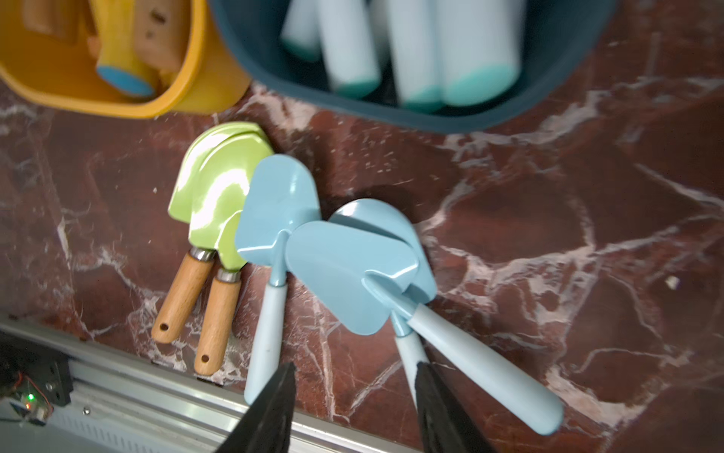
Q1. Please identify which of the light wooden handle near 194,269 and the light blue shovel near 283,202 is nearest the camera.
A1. light blue shovel

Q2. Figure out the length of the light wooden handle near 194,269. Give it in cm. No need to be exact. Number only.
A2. 8

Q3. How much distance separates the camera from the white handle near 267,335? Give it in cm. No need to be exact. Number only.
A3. 21

